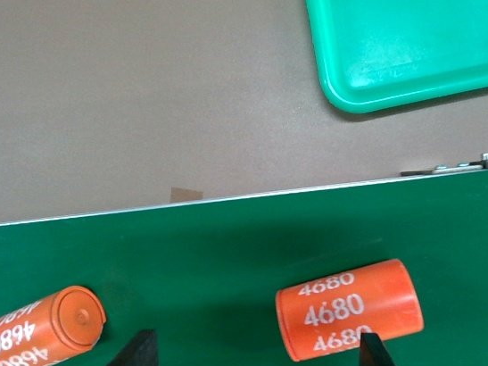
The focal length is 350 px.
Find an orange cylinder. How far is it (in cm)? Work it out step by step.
Location: (56, 328)
Edge pixels: (31, 303), (56, 362)
Apparent span = sqrt((56 - 31)^2 + (362 - 303)^2) = 64 px
Actual span: about 4.3 cm
Depth = focal length * actual span / apparent span = 350 * 4.3 / 64 = 23.5 cm
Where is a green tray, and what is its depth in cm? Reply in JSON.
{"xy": [387, 54], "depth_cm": 27.9}
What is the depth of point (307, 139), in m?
0.294
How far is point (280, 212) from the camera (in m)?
0.233
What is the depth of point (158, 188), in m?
0.310
